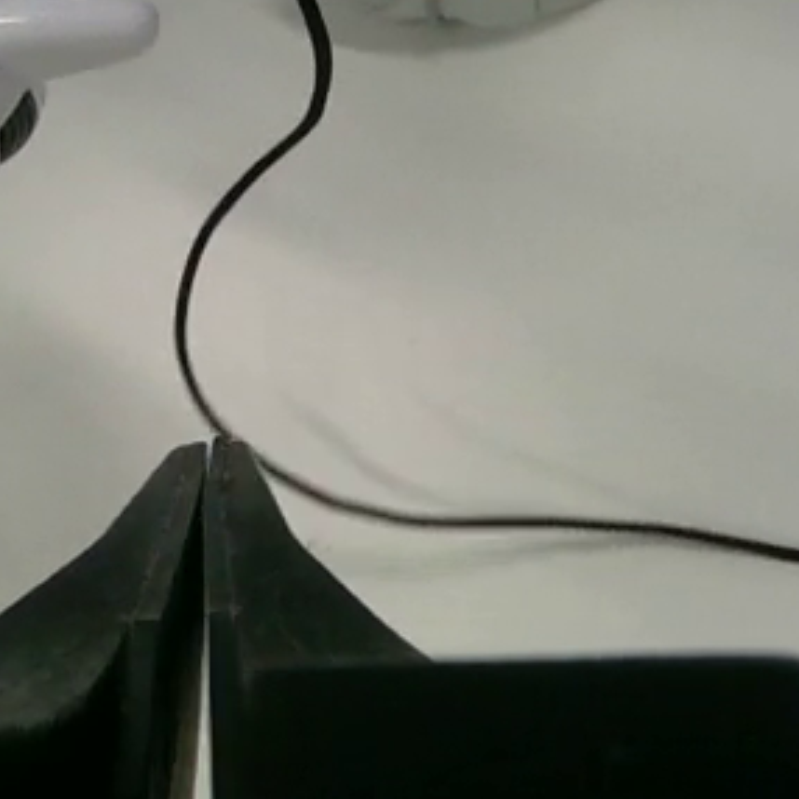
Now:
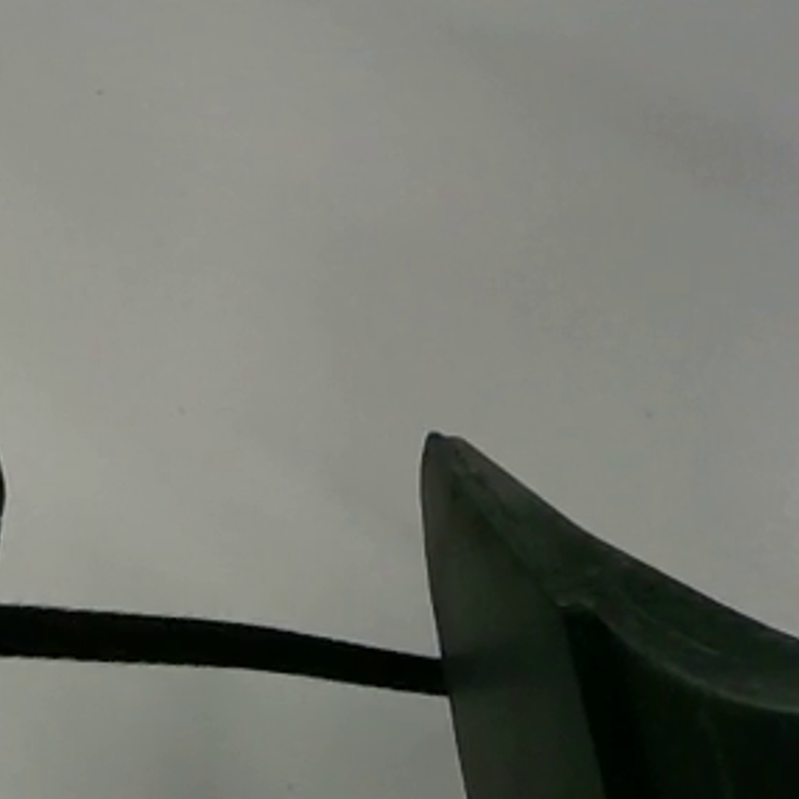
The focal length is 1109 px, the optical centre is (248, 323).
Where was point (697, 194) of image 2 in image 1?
[789, 420]
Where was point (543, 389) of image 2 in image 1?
[708, 526]
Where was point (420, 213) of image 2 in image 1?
[624, 429]
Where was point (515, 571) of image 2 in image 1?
on the gripper
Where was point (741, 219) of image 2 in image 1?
out of view
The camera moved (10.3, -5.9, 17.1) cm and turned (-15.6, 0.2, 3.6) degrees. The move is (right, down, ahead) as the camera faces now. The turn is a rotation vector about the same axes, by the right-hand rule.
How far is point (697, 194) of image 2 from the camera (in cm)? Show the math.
Same point in image 1: (789, 420)
Lens distortion: small
Corrected for the turn = (789, 420) rotated by (15.6, -0.2, -3.6) degrees = (789, 81)
Parallax in y = 81 - 194 = -113 px
Pixels from centre = 81 - 323 = -242 px
Depth = (focal length * move down - pixels from centre * move ahead) / parallax = (1109 * (-5.9) - (-242) * 17.1) / (-113) = (-6543.1 - (-4138.2)) / (-113) = -2404.9 / (-113) = 21.3 cm
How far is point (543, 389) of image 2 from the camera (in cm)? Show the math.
Same point in image 1: (708, 526)
Lens distortion: small
Corrected for the turn = (708, 526) rotated by (15.6, -0.2, -3.6) degrees = (702, 193)
Parallax in y = 193 - 389 = -196 px
Pixels from centre = 193 - 323 = -130 px
Depth = (focal length * move down - pixels from centre * move ahead) / parallax = (1109 * (-5.9) - (-130) * 17.1) / (-196) = (-6543.1 - (-2223)) / (-196) = -4320.1 / (-196) = 22.0 cm
